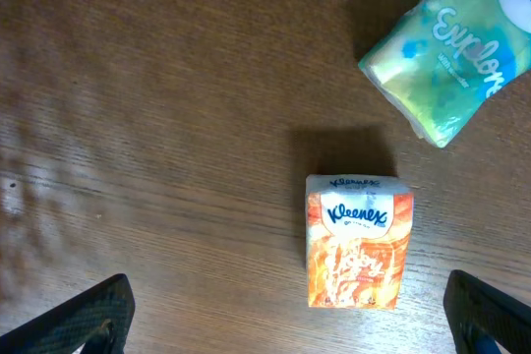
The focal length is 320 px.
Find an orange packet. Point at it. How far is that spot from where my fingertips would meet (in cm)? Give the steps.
Where the fingertips would meet: pixel (287, 290), depth ≈ 9.5 cm
Orange packet: pixel (359, 205), depth ≈ 15.5 cm
Forward = object depth - fingertip depth = 15.5 - 9.5 = 6.0 cm
Right of the fingertips ≈ 3.4 cm
Down from the fingertips ≈ -2.0 cm
Total distance = sqrt(forward^2 + right^2 + down^2) = sqrt(6.0^2 + 3.4^2 + (-2.0)^2) = 7.2 cm
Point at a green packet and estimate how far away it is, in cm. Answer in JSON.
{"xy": [461, 45], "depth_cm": 12.7}
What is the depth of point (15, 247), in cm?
20.6
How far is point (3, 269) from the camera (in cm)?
21.3
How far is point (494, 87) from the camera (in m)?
0.131
